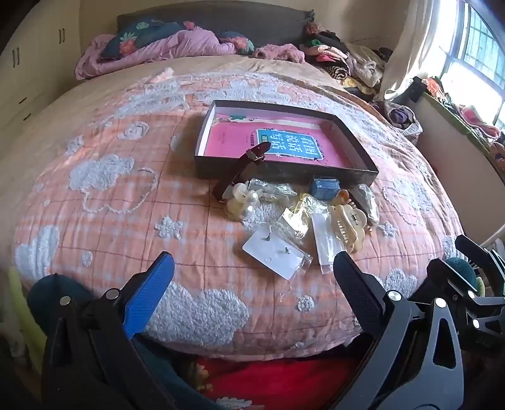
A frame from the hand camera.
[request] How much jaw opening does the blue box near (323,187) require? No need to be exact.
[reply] Around 34 millimeters
